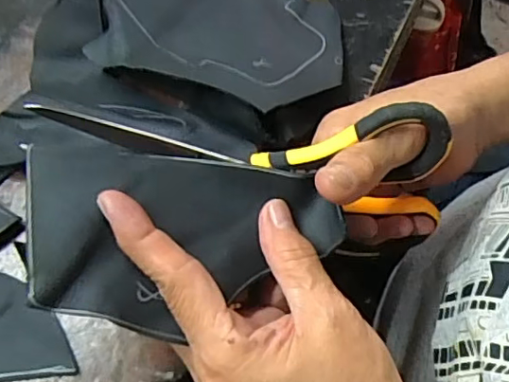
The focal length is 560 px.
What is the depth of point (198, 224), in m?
0.230
